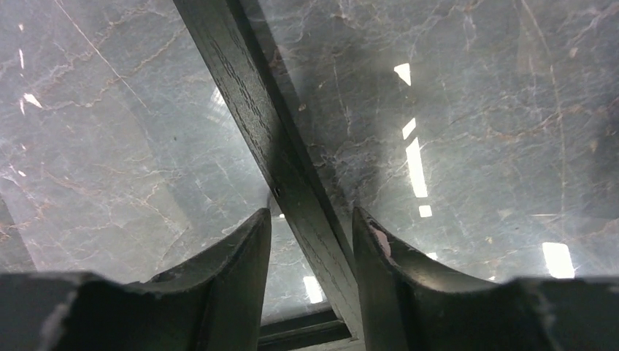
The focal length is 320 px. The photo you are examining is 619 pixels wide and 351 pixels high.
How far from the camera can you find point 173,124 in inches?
5.53

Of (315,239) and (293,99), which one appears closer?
(293,99)

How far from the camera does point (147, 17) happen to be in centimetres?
12.3

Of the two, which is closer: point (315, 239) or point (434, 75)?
point (434, 75)

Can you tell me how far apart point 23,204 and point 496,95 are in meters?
0.235

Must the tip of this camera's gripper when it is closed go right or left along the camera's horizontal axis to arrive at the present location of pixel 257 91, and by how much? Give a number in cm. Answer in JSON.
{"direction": "left", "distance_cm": 2.1}

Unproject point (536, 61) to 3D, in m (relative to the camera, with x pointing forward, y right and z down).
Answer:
(0.117, 0.084, -0.043)

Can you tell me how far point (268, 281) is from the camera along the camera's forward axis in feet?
0.312

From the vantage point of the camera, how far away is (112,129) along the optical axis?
144mm

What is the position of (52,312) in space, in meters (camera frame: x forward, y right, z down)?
(0.031, -0.026, 0.014)

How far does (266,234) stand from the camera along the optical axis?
0.355 feet

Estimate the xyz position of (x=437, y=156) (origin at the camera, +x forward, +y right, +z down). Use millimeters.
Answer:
(136, 53, -9)

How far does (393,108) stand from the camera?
129 millimetres

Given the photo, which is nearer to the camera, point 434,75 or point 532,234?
point 434,75

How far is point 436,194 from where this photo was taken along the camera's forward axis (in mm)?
144

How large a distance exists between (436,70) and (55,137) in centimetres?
17.4

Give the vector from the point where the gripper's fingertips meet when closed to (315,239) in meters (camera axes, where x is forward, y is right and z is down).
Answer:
(0.006, 0.003, 0.012)

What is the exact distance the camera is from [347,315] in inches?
6.83

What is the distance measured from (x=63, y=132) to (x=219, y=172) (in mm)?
76

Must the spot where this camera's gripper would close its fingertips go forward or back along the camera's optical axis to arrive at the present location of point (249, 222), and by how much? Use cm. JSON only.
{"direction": "back", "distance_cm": 3.0}

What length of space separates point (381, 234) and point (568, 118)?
0.299 feet

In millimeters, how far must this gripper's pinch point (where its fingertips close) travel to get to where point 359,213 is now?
25

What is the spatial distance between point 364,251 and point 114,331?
72 millimetres

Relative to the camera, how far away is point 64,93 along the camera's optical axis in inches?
5.45

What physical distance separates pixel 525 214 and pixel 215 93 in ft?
0.489
